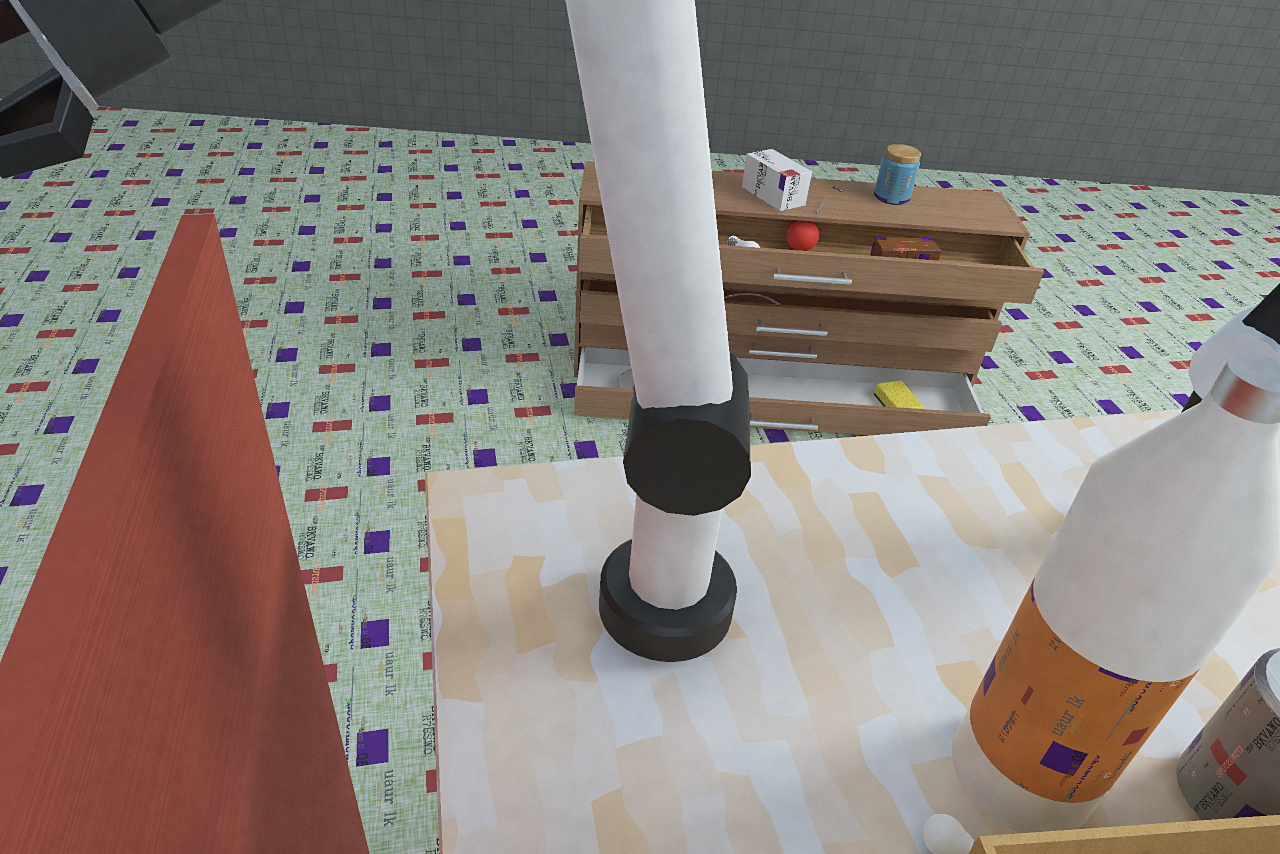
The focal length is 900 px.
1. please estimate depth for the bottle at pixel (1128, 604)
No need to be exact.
About 0.42 m from the camera.
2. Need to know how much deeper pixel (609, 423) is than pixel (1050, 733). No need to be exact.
Roughly 1.43 m.
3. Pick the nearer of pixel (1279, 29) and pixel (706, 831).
Pixel (706, 831) is closer.
